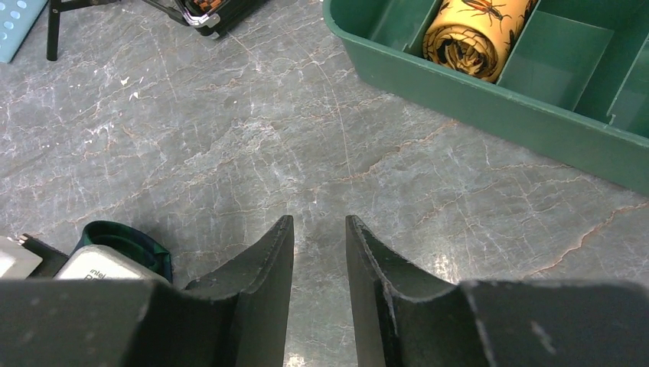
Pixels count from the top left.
- If the gripper must move away from the dark green-and-navy plaid fabric necktie, should it shift right or left in this view? Format: JSON
- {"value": "right"}
- If this photo were flipped horizontally, which side would the dark green-and-navy plaid fabric necktie be on, left or right? Format: JSON
- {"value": "right"}
